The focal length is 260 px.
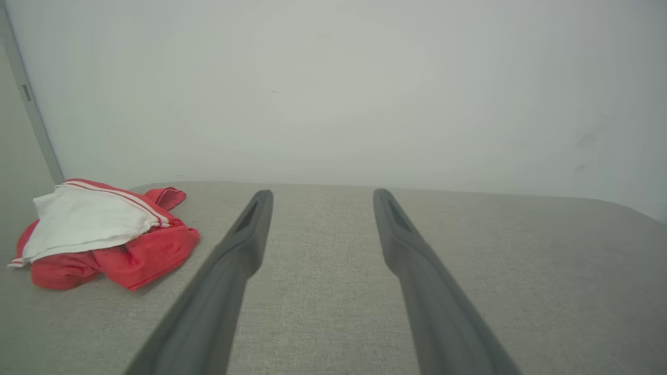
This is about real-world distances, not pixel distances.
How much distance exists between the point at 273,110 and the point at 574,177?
86.0cm

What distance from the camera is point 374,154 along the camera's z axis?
662mm

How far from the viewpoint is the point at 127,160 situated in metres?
0.656

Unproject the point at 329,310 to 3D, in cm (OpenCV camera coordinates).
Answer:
(-0.1, 12.8, 24.6)

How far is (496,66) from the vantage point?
58.5 centimetres

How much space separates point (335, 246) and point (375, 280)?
0.227 ft

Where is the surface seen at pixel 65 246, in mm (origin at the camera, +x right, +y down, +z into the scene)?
(-273, 69, 247)

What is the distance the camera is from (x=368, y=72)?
584 mm

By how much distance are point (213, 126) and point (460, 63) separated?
609 millimetres

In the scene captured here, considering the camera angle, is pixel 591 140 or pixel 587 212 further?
pixel 591 140

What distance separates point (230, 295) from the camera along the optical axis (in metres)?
0.066

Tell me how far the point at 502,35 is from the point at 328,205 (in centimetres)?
55.7

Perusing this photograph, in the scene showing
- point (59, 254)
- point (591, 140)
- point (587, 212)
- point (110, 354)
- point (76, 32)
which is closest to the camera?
point (110, 354)

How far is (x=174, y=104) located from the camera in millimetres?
602

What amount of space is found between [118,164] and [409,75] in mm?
781

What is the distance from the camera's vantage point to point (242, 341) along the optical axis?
0.215 meters

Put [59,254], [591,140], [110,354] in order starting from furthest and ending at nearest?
[591,140]
[59,254]
[110,354]

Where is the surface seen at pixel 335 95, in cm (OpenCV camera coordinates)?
(1.0, -19.8, 60.2)

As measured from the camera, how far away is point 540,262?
0.323 meters

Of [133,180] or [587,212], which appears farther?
[133,180]

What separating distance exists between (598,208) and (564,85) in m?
0.317

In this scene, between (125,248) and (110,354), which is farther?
(125,248)

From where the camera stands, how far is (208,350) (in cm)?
5.5
